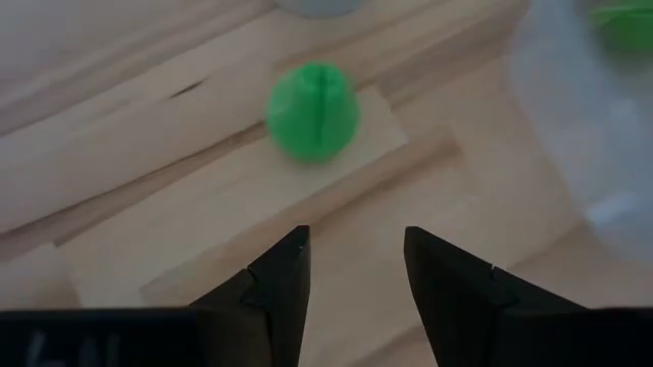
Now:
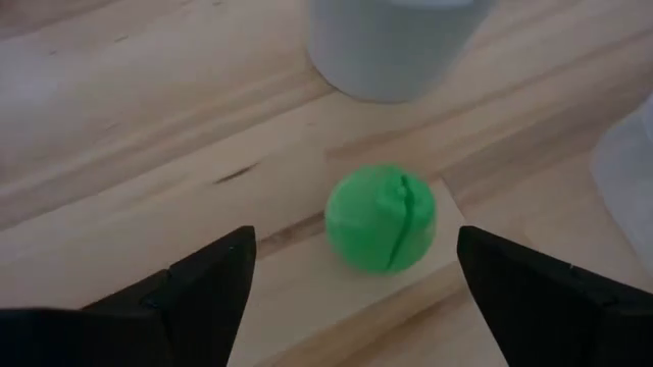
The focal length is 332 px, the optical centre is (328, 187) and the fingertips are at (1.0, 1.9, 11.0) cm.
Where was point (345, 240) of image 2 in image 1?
[281, 131]
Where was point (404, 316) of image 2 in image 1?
[341, 202]
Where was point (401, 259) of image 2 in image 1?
[328, 137]
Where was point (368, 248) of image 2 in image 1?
[298, 131]
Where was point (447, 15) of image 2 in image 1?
out of view
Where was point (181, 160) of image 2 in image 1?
[135, 79]
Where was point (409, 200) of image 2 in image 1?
[322, 79]
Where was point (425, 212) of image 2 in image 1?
[338, 90]
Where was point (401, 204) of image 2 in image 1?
[315, 83]
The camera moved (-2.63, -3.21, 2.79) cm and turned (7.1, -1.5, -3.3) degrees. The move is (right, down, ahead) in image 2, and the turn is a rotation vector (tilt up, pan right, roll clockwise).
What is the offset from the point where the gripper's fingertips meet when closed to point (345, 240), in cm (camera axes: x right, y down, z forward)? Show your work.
Match in image 1: (281, 131)
Lens distortion: small
Corrected for the turn = (281, 131) rotated by (-7.1, 1.5, 3.3) degrees = (292, 170)
Parallax in y = 170 − 240 = -70 px
Pixels from centre = 170 − 187 = -17 px
Depth = (focal length × move down − pixels from centre × move ahead) / parallax = (332 × (-3.21) − (-17) × 2.79) / (-70) = (-1065.72 − (-47.43)) / (-70) = -1018.29 / (-70) = 14.5 cm
Right of the camera = (x − centre x) × depth / focal length = (345 − 328) × 14.5 / 332 = 0.7 cm
Down from the camera = (y − centre y) × depth / focal length = (240 − 187) × 14.5 / 332 = 2.3 cm
From the fingertips = (right, down, depth) − fingertips = (0.7, 2.3, 14.5) − (1.0, 1.9, 11.0) = (-0.3, 0.4, 3.5) cm
Would closing now pinch that exact spot? no
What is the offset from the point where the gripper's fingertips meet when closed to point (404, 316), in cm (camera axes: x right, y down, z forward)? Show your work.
Match in image 1: (341, 202)
Lens distortion: small
Corrected for the turn = (341, 202) rotated by (-7.1, 1.5, 3.3) degrees = (348, 245)
Parallax in y = 245 − 316 = -71 px
Pixels from centre = 245 − 187 = 58 px
Depth = (focal length × move down − pixels from centre × move ahead) / parallax = (332 × (-3.21) − 58 × 2.79) / (-71) = (-1065.72 − 161.82) / (-71) = -1227.54 / (-71) = 17.3 cm
Right of the camera = (x − centre x) × depth / focal length = (404 − 328) × 17.3 / 332 = 4.0 cm
Down from the camera = (y − centre y) × depth / focal length = (316 − 187) × 17.3 / 332 = 6.7 cm
From the fingertips = (right, down, depth) − fingertips = (4.0, 6.7, 17.3) − (1.0, 1.9, 11.0) = (3.0, 4.8, 6.3) cm
Would closing now pinch that exact spot? no
